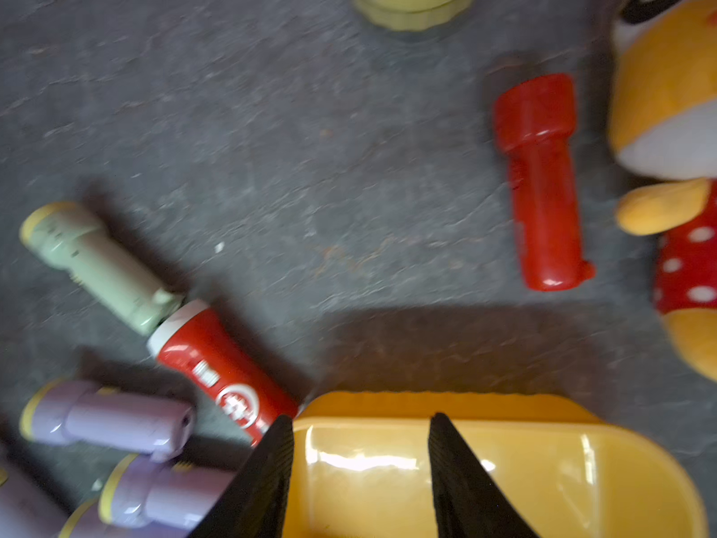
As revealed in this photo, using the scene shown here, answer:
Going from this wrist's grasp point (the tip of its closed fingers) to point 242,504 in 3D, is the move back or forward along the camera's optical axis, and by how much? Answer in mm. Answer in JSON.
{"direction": "back", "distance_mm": 33}

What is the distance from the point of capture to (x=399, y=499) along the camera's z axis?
24.0cm

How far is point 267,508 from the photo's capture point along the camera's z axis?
74mm

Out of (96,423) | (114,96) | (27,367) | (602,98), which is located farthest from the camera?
(27,367)

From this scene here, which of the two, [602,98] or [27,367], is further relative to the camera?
[27,367]

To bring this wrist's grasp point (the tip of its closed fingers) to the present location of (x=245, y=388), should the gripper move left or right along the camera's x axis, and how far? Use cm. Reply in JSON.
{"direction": "left", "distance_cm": 8.3}

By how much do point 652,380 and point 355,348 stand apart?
0.211 meters

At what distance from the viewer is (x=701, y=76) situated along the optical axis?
14.2 centimetres

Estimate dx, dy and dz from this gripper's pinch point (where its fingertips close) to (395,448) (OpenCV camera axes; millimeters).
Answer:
(29, 81, 142)

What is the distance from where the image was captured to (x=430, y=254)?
231 millimetres

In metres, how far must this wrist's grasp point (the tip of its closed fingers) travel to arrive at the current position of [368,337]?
0.145

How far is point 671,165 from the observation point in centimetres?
16.7

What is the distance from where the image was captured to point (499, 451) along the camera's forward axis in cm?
22.6

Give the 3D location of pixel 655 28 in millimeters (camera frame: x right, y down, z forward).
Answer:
(162, -122, 163)

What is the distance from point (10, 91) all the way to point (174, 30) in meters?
0.174

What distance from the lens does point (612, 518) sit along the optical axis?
0.204m

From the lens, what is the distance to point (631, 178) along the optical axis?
210 millimetres

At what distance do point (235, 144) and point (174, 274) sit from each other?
117mm

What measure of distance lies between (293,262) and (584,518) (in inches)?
10.85

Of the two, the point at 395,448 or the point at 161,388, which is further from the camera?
the point at 161,388

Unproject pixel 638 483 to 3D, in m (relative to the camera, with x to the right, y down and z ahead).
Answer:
(0.166, 0.118, 0.181)

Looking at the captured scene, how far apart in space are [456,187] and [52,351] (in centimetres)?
38.7

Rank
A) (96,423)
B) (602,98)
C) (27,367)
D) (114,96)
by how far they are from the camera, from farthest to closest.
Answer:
1. (27,367)
2. (114,96)
3. (96,423)
4. (602,98)

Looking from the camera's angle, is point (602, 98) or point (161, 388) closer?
point (602, 98)

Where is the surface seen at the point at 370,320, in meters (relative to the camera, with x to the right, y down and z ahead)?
(0.009, 0.038, 0.240)

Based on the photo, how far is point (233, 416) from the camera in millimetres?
224

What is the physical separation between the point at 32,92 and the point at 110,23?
9.8 centimetres
